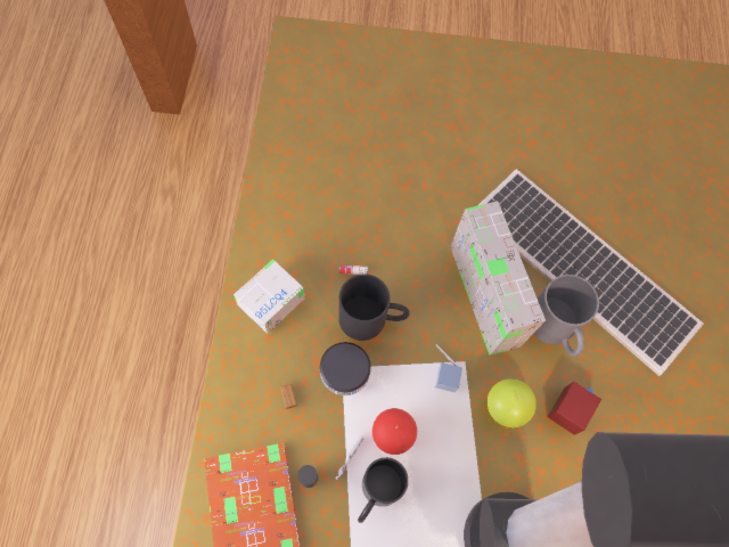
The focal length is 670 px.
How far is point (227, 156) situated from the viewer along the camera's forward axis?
225.6 cm

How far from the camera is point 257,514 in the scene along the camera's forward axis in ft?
3.397

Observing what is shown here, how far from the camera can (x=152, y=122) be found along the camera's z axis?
7.527 feet

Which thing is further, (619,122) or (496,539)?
(619,122)

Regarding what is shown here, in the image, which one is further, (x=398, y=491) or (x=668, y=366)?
(x=668, y=366)

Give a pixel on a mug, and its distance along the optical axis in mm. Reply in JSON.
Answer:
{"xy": [383, 484], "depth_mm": 1066}

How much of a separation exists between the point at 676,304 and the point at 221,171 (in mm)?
1521

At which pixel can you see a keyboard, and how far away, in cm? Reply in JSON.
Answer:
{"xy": [592, 259], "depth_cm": 121.7}

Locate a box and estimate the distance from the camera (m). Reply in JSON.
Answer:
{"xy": [270, 295], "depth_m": 1.123}

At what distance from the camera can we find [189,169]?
223.3 centimetres

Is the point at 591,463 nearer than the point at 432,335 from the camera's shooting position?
Yes

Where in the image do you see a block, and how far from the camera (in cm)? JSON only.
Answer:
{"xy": [574, 408], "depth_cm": 107.5}

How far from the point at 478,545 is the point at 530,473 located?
0.491ft

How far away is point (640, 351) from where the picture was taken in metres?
1.155

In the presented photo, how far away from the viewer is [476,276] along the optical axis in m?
1.116

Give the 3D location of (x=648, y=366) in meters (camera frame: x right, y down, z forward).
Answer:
(0.491, 0.160, 1.156)

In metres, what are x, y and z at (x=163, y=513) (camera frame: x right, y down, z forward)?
(-0.551, 0.657, 1.834)

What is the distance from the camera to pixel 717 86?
1390 millimetres

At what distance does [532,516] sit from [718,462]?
325 millimetres

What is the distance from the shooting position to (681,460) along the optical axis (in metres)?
0.497

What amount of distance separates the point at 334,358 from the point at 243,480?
239 mm
